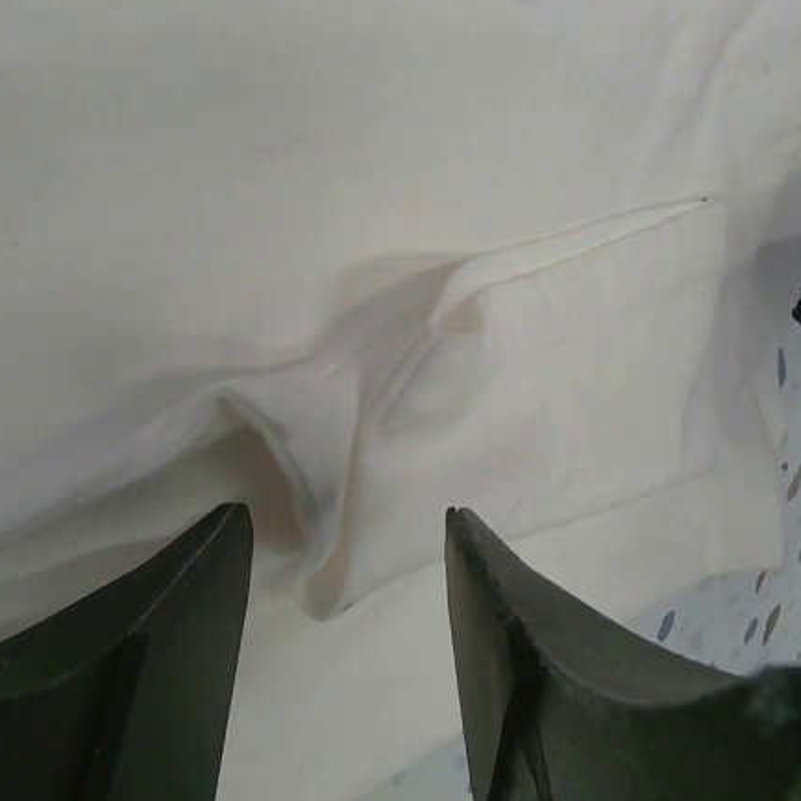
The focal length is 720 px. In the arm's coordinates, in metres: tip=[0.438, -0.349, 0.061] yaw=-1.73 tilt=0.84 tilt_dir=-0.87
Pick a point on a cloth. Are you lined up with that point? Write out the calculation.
Cloth: pixel (350, 241)
Spot straight below the gripper: (248, 462)
Gap right in the picture ≈ 0.031 m
Gap up in the picture ≈ 0.054 m
Picture right, in the arm's axes = (cos(yaw), sin(yaw)) = (cos(-1.73), sin(-1.73)) = (-0.159, -0.987)
Picture up, in the arm's axes = (-sin(yaw), cos(yaw)) = (0.987, -0.159)
Move = gap right × picture right + gap up × picture up = 0.031 × (-0.159, -0.987) + 0.054 × (0.987, -0.159) = (0.048, -0.039) m
Target = tip + move = (0.438, -0.349) + (0.048, -0.039) = (0.486, -0.388) m
Length of the move = √(0.048² + (-0.039)²) = 0.062 m
Lined up (within 0.02 m)? 0.062 ≥ 0.02, so no
